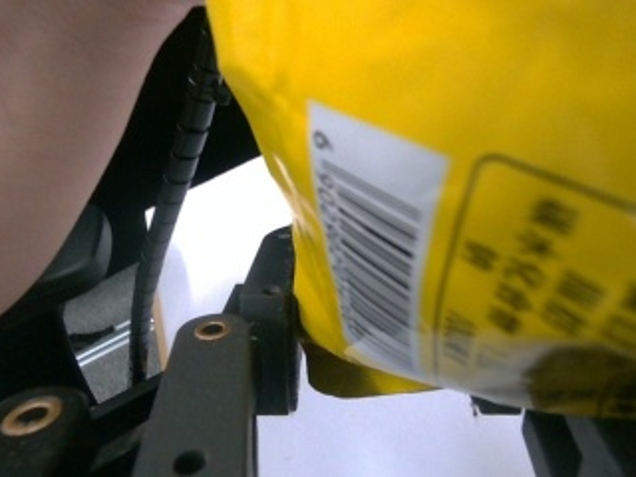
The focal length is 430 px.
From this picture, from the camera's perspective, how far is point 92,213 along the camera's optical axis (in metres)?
0.293

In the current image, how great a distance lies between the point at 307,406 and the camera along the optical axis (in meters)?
0.218

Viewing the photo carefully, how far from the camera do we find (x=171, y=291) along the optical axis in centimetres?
30.6

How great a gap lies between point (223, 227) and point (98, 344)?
106.1 centimetres

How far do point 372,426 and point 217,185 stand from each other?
25.0 centimetres

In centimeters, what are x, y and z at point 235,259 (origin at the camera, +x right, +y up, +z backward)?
(-5.8, -1.5, -31.0)

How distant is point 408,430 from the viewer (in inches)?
7.70

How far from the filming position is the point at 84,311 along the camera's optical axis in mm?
1305

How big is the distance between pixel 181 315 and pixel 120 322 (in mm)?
1073

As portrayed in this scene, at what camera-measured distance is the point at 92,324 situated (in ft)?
4.131

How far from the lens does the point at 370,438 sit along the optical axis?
198mm

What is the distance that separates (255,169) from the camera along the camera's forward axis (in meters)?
0.380

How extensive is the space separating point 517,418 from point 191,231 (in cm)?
26.2

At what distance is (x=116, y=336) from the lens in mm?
1210

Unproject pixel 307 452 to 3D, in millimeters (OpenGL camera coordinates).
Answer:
(-5, -100, -202)

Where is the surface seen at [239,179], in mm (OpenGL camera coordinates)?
(-67, 51, -378)
